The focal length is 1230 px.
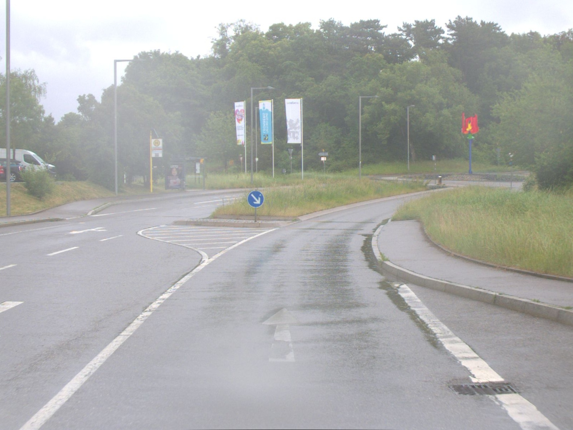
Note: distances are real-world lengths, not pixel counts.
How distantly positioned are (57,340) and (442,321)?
4.79 metres

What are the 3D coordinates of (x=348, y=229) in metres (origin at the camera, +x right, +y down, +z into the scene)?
(2.18, 0.52, 43.16)

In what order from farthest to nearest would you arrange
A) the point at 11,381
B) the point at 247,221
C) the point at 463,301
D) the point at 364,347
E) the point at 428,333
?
1. the point at 247,221
2. the point at 463,301
3. the point at 428,333
4. the point at 364,347
5. the point at 11,381

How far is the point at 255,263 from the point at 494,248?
21.1m

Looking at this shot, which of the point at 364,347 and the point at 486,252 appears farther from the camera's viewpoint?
the point at 486,252

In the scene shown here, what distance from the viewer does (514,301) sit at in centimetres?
1556

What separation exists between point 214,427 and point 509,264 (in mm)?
13379

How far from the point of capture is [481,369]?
10760 mm

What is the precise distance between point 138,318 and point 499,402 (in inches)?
234

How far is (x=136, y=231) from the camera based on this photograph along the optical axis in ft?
119

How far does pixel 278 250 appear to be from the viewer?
4316 centimetres

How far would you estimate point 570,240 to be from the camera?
21.5m

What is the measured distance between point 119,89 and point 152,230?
42.8m

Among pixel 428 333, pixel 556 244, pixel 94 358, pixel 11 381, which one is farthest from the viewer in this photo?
pixel 556 244

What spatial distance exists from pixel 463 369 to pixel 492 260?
11213 mm

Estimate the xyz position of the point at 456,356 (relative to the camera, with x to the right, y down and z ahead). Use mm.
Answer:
(1647, 1360, 11878)

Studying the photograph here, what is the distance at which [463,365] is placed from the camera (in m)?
11.1

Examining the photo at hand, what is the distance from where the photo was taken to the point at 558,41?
5275 centimetres

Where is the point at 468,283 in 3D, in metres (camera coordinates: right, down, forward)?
(2.66, 0.99, 17.93)

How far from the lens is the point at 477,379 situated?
1027 cm

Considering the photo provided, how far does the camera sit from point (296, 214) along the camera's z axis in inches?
1981

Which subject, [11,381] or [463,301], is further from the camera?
[463,301]

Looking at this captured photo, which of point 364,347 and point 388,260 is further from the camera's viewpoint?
point 388,260
